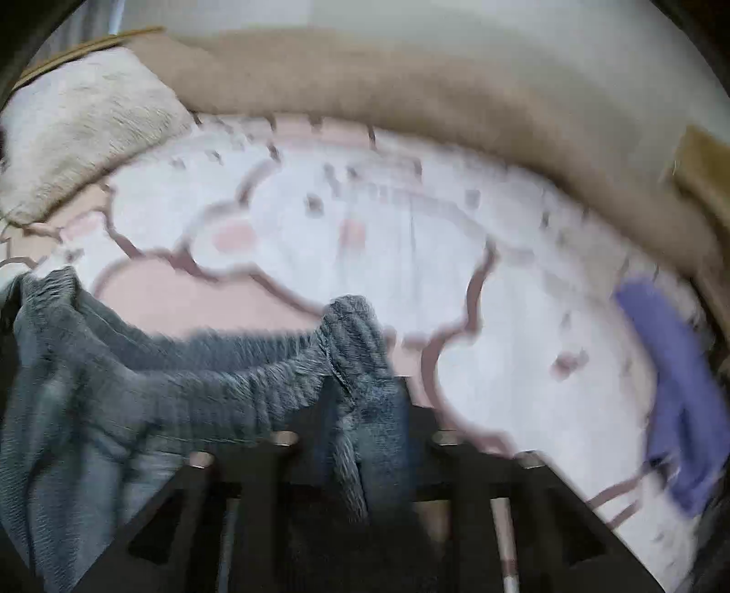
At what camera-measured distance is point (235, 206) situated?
250mm

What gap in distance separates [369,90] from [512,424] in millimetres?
531

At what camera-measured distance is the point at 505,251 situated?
0.294 m

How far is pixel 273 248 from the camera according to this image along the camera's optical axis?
0.723 ft

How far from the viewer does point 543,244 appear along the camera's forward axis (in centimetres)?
33.4

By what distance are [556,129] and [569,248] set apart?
10.57 inches

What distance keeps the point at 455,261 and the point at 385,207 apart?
0.339ft

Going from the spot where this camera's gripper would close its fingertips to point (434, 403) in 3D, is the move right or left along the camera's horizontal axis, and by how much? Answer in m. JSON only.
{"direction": "right", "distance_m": 0.041}

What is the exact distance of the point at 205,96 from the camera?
0.362 metres

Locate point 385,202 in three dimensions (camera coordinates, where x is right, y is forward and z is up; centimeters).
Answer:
(2.1, 31.1, 12.9)

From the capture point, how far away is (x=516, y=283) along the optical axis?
0.848 ft

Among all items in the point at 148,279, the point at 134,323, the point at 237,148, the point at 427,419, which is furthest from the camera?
the point at 237,148

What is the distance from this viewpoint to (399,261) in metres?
0.244

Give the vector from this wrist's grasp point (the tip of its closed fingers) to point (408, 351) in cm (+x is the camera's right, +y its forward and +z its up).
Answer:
(2.6, 5.8, 1.0)

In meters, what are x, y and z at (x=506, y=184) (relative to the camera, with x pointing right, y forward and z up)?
(0.272, 0.460, 0.252)

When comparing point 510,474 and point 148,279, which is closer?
point 510,474

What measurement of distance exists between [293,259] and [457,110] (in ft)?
1.454

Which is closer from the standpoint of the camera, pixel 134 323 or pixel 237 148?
pixel 134 323

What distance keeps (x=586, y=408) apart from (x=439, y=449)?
19.4 centimetres

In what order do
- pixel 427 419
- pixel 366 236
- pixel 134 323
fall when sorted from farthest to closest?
1. pixel 366 236
2. pixel 134 323
3. pixel 427 419

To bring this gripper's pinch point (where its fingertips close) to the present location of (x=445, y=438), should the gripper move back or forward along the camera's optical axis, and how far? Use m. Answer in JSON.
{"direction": "back", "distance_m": 0.040}

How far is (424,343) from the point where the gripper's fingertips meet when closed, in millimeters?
77

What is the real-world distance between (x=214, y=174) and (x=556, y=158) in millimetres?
600

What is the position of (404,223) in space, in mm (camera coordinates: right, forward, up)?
(39, 287, 95)

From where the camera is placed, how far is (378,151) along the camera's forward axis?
1.400ft

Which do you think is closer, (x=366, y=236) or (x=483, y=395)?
(x=483, y=395)

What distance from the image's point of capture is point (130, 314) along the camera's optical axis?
15.1cm
